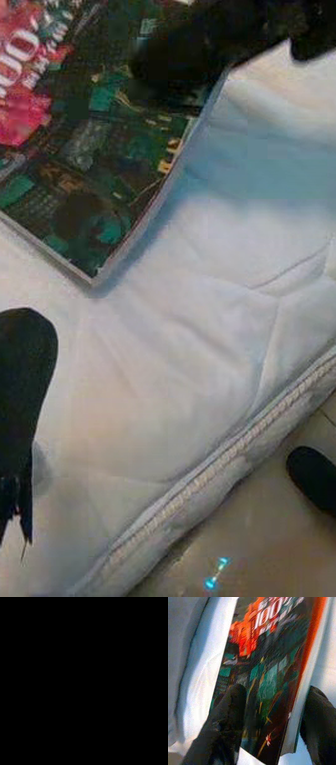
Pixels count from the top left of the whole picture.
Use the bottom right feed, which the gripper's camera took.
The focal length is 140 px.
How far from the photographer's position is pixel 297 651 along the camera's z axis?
86 millimetres

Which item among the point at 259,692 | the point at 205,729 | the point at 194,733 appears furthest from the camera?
the point at 194,733

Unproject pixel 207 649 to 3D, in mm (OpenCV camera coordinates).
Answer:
(-74, -54, 247)

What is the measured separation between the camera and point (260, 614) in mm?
161

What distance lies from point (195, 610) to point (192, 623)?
24mm

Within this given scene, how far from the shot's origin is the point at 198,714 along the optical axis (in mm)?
228

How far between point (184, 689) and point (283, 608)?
0.686ft

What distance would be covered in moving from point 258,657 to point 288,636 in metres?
0.047

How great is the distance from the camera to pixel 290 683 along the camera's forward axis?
8.3 centimetres

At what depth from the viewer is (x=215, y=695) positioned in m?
0.203

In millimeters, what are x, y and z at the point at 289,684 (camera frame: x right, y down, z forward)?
(22, 2, 83)

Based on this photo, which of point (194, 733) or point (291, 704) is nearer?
point (291, 704)

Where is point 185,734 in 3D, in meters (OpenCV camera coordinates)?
(-0.109, 0.089, 0.241)

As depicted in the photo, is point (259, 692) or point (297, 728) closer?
point (297, 728)

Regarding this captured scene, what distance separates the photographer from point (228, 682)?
186mm

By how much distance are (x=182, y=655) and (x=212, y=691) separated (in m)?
0.094

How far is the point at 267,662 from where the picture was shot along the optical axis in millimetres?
126

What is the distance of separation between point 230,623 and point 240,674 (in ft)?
0.348

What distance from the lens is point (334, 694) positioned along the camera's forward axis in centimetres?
12.7

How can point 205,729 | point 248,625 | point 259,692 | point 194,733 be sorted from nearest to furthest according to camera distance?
point 205,729
point 259,692
point 248,625
point 194,733

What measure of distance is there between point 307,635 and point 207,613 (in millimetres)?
244

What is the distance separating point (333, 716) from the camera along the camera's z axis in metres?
0.064
